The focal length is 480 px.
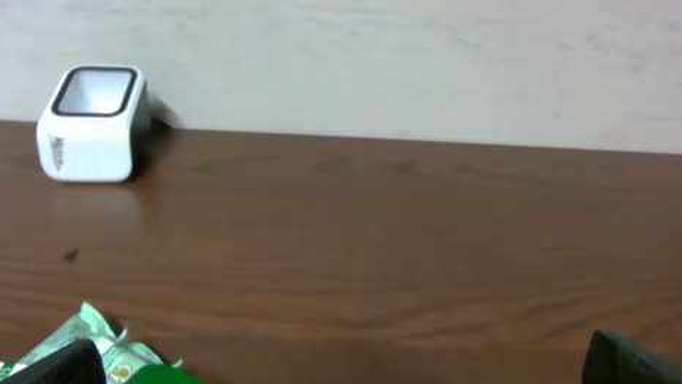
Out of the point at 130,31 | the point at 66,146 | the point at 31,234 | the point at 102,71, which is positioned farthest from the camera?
the point at 130,31

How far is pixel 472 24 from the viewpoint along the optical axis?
1.839 feet

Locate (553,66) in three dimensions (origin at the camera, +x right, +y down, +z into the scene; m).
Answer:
(0.258, -0.152, 0.585)

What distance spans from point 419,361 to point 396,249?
4.85 inches

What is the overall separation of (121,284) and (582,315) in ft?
1.15

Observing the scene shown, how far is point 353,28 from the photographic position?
562mm

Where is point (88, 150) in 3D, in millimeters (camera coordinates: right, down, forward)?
(-246, -40, 462)

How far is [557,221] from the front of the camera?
1.554 feet

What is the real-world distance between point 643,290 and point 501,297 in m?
0.12

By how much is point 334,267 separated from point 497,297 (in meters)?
0.13

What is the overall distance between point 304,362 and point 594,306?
0.23 m

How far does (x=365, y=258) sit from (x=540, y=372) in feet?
0.52

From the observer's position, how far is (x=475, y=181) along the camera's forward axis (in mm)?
540

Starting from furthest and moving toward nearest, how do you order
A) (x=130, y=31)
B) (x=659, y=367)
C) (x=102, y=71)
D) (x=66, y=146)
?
(x=130, y=31)
(x=102, y=71)
(x=66, y=146)
(x=659, y=367)

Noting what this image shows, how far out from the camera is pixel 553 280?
1.291 feet

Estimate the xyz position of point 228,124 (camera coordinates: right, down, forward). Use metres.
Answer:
(-0.146, -0.087, 0.618)

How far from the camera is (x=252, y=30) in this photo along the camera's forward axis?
0.56m

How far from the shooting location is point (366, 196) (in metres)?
0.49

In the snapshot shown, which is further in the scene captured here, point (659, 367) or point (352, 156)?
point (352, 156)

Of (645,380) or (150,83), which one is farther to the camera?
(150,83)

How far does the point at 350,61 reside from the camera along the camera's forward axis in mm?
580

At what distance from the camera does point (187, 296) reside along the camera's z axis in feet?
1.14

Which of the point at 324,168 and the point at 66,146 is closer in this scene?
the point at 66,146
